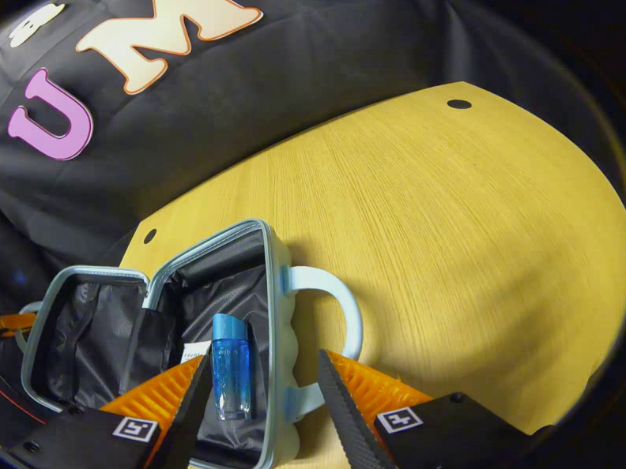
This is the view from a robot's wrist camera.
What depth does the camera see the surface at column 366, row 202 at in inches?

The surface at column 366, row 202 lies at roughly 13.9 inches from the camera.

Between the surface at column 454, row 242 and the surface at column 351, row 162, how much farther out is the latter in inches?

Relative to the camera, the surface at column 351, row 162 is deeper than the surface at column 454, row 242 by 6.6 inches.

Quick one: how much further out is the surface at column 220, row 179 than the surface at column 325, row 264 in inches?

How much farther the surface at column 220, row 179 is than the surface at column 325, row 264 from the camera: 11.5 inches.

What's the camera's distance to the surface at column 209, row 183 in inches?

The distance between the lens and the surface at column 209, row 183 is 24.4 inches.

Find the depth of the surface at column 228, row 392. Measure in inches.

The distance from the camera to the surface at column 228, row 392 is 7.8 inches.

